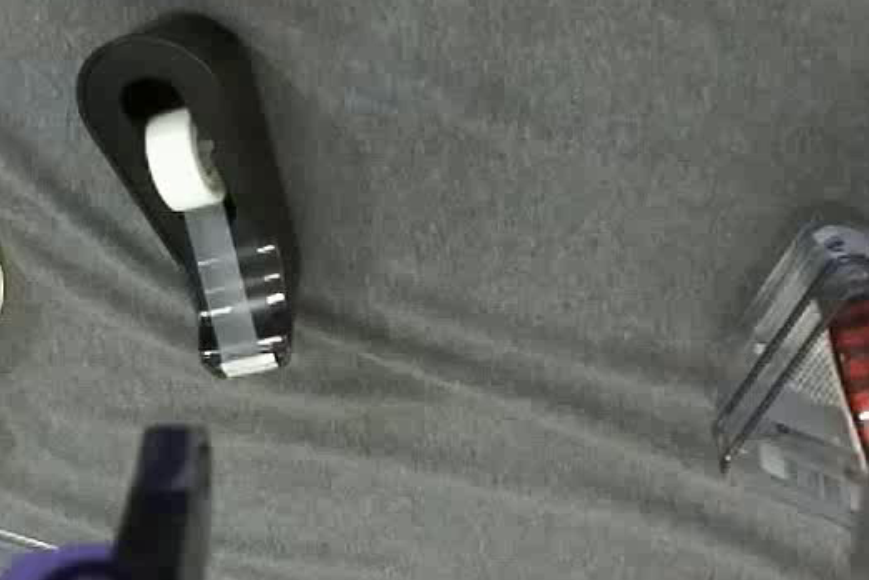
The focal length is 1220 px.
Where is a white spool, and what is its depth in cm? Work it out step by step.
Position in the image: (180, 170)
Opposite edges: (165, 114), (196, 209)
Size in pixels = √((196 − 165)² + (209 − 114)²) = 100 px
True size ≈ 4.2 cm
Depth = focal length × true size / size in pixels = 1220 × 4.2 / 100 = 51.2 cm
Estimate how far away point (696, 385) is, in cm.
59.1
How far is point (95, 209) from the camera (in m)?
0.593
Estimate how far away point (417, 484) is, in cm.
65.4
